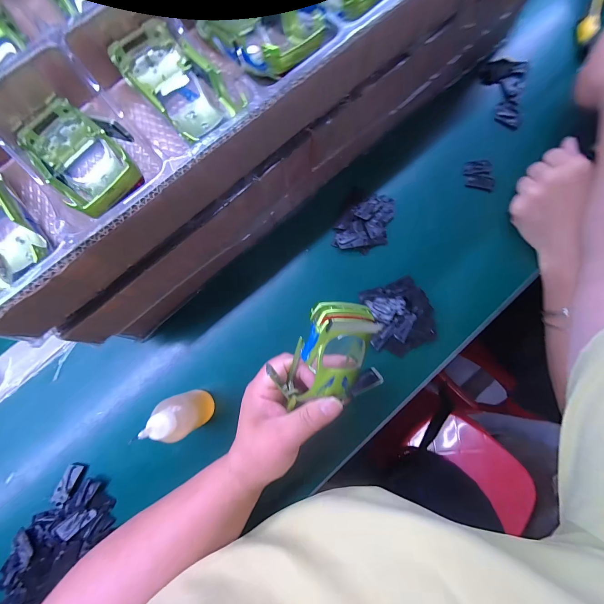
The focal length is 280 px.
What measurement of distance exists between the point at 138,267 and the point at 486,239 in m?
0.384

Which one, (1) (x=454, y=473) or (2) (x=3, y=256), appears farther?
(1) (x=454, y=473)

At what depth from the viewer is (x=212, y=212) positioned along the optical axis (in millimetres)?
233

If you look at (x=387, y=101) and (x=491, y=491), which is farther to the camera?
(x=491, y=491)

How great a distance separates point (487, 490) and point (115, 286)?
27.82 inches

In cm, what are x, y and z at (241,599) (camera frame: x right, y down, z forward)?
(-4.3, 21.2, 19.7)

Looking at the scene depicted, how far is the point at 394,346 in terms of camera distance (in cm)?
32.2

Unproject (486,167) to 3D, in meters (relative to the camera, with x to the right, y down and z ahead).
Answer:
(0.233, -0.169, 0.348)

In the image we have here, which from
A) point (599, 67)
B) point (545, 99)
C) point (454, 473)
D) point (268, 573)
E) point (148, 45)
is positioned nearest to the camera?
point (268, 573)

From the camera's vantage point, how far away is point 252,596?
19.9cm

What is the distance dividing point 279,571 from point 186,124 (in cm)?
37.2

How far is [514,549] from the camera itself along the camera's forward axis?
0.488ft

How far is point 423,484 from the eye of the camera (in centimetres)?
51.0

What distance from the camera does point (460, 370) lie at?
99.0 centimetres

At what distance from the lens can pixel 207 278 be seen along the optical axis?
1.064 feet

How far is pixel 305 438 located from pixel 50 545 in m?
0.291

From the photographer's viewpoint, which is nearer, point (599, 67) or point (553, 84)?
point (599, 67)

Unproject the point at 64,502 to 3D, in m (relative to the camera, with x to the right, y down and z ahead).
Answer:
(-0.246, 0.208, 0.287)

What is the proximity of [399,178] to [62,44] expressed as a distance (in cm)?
33.8

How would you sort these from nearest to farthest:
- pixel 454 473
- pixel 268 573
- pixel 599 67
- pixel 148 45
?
1. pixel 268 573
2. pixel 148 45
3. pixel 599 67
4. pixel 454 473

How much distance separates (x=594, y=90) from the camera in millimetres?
282

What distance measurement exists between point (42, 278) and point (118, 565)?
0.238 meters

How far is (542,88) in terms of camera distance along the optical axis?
0.355 m
